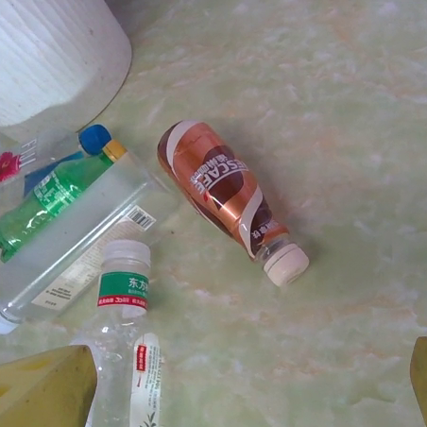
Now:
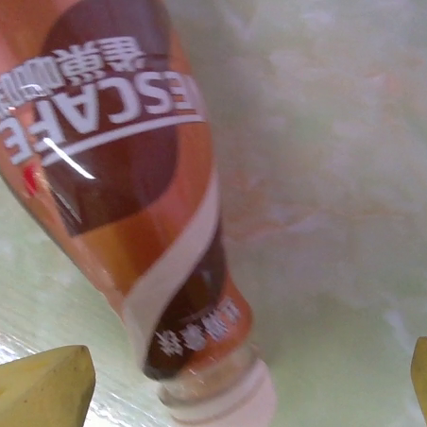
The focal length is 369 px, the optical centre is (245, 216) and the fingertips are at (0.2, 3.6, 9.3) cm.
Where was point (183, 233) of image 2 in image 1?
[251, 199]
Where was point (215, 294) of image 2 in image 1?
[267, 217]
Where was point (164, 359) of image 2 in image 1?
[256, 241]
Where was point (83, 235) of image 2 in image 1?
[222, 207]
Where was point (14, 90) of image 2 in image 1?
[198, 174]
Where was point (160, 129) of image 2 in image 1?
[236, 172]
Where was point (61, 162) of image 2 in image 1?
[212, 187]
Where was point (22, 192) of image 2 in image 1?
[203, 203]
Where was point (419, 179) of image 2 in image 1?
[348, 168]
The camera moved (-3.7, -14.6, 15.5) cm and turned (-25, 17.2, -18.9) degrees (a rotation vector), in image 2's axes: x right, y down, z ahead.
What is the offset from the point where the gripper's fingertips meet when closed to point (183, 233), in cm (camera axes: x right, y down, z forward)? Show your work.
Match in image 1: (251, 199)
Lens distortion: small
Without the rotation = (251, 199) rotated by (25, -17.2, 18.9) degrees = (167, 3)
Disparity in y = 3 - 233 = -230 px
Pixels from centre = 3 - 216 = -213 px
Depth = (focal length × move down - pixels from centre × move ahead) / disparity = (369 × (-14.6) - (-213) × 15.5) / (-230) = (-5387.4 - (-3301.5)) / (-230) = -2085.9 / (-230) = 9.1 cm
Right of the camera = (x - centre x) × depth / focal length = (183 - 245) × 9.1 / 369 = -1.5 cm
Down from the camera = (y - centre y) × depth / focal length = (233 - 216) × 9.1 / 369 = 0.4 cm
Offset = (right, down, depth) - fingertips = (-1.5, 0.4, 9.1) - (0.2, 3.6, 9.3) = (-1.7, -3.2, -0.2) cm
Between the fingers? no
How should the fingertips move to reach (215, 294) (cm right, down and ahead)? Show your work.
Match in image 1: (267, 217)
Lens distortion: small
Without the rotation = (267, 217) rotated by (25, -17.2, 18.9) degrees = (179, 33)
Disparity in y = 33 - 294 = -261 px
Pixels from centre = 33 - 216 = -183 px
Depth = (focal length × move down - pixels from centre × move ahead) / disparity = (369 × (-14.6) - (-183) × 15.5) / (-261) = (-5387.4 - (-2836.5)) / (-261) = -2550.9 / (-261) = 9.8 cm
Right of the camera = (x - centre x) × depth / focal length = (215 - 245) × 9.8 / 369 = -0.8 cm
Down from the camera = (y - centre y) × depth / focal length = (294 - 216) × 9.8 / 369 = 2.1 cm
Offset = (right, down, depth) - fingertips = (-0.8, 2.1, 9.8) - (0.2, 3.6, 9.3) = (-1.0, -1.5, 0.5) cm
Between the fingers? maybe
